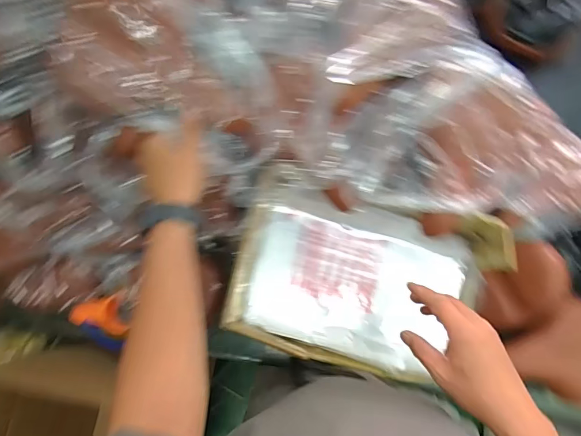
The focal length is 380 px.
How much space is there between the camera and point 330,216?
2.782 feet

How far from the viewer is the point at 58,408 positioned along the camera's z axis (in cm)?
76.1

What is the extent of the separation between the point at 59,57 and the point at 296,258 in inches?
19.71

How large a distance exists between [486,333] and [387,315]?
0.355m

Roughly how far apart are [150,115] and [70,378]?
67.0cm

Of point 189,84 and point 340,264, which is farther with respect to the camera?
point 340,264

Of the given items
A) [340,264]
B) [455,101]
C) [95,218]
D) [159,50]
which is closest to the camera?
[159,50]

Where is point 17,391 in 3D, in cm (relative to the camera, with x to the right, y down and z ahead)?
(-51.0, 32.5, 70.5)

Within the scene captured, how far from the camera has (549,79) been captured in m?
0.917

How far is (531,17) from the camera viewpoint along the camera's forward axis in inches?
33.05

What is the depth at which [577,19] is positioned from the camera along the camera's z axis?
0.848 meters

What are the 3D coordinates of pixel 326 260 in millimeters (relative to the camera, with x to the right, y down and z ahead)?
(73, 86, 765)

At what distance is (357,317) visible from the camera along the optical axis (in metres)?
0.750

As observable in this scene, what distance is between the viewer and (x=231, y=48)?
0.464m

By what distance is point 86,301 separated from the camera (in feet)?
2.422

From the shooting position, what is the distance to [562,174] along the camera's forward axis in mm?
709

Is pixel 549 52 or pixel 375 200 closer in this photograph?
pixel 375 200

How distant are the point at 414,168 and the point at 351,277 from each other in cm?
28.8

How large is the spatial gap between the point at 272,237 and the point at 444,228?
1.051 feet

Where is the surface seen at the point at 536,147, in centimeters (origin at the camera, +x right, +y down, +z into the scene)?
(39.9, -11.5, 61.3)

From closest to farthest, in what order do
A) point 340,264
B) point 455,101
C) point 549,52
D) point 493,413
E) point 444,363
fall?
point 493,413 → point 444,363 → point 455,101 → point 340,264 → point 549,52

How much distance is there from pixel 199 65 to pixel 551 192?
659mm
